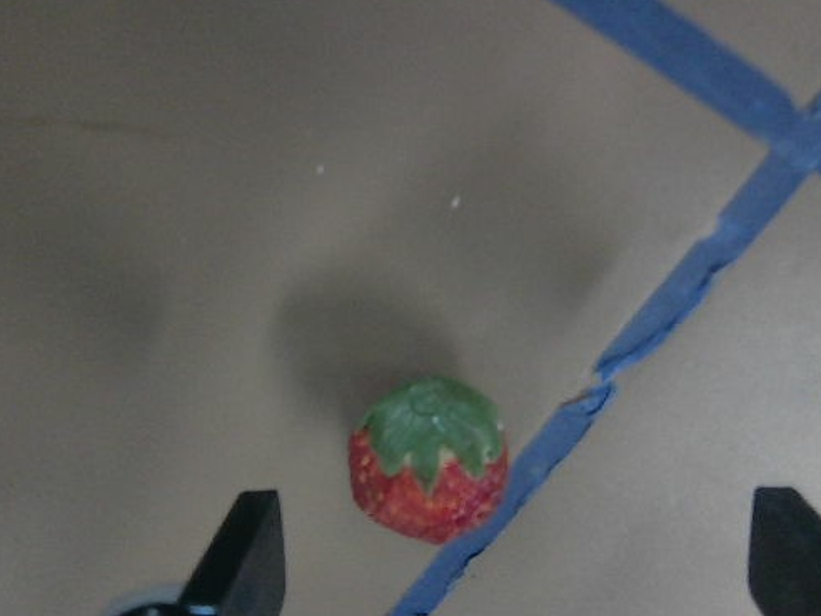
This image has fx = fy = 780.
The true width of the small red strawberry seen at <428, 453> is 0.031 meters.
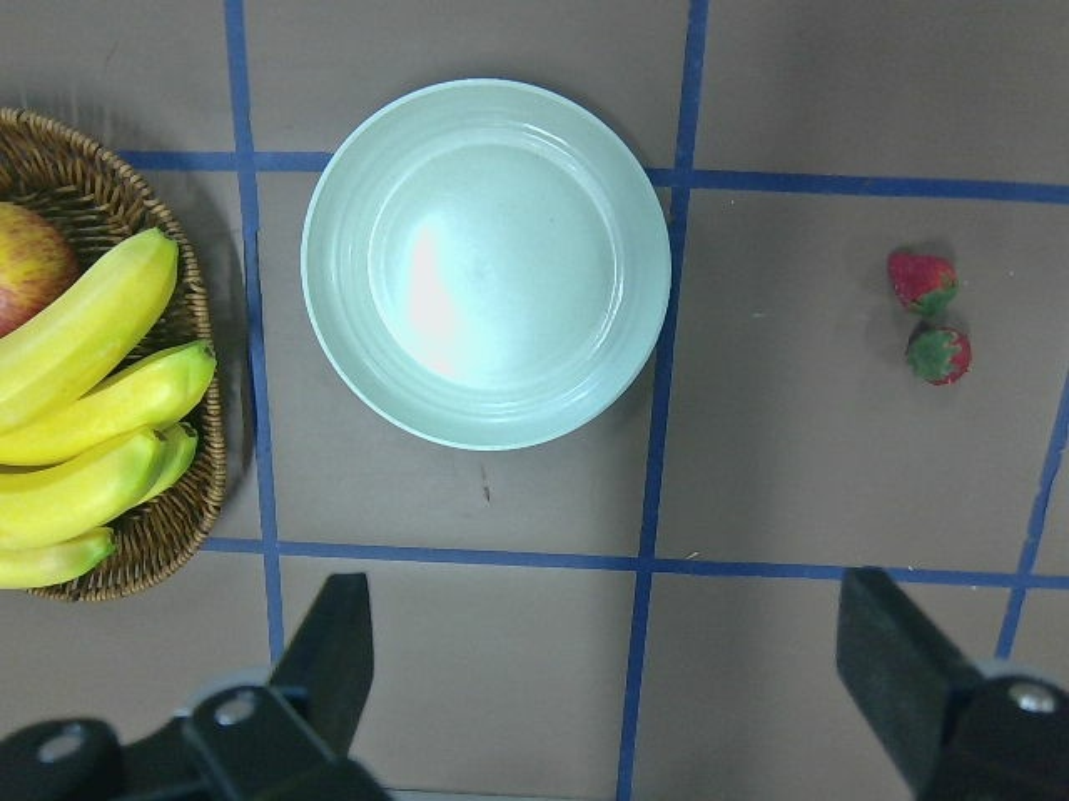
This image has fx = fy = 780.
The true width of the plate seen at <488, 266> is 0.196 meters.
